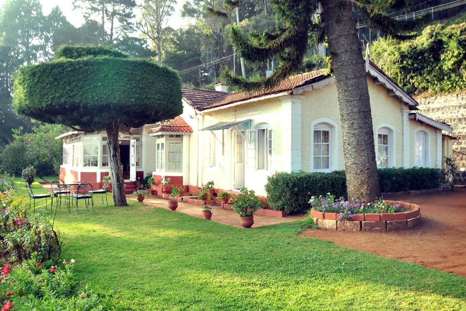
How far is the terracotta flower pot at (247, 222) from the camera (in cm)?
858.6
